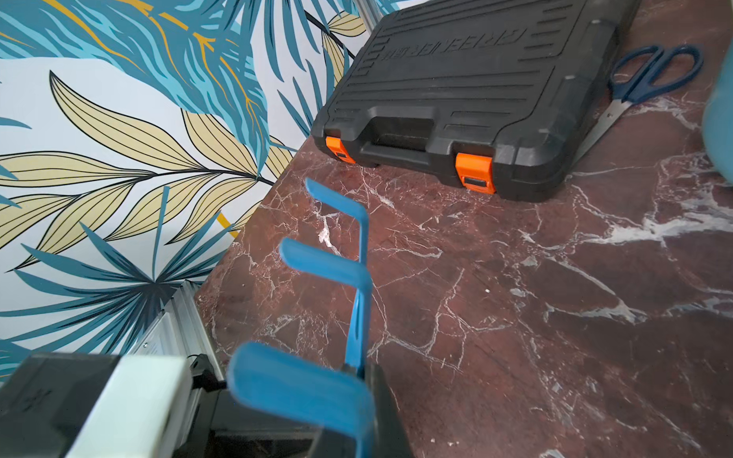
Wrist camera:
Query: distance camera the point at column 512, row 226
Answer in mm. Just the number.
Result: 291
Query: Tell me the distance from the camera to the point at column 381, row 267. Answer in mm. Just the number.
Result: 347
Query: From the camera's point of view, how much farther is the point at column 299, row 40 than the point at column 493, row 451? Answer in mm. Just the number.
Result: 349
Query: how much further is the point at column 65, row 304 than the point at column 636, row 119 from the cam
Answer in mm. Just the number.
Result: 181
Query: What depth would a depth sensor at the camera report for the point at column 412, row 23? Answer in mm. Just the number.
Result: 427
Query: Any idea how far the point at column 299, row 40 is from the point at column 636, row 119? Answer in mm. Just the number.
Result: 584
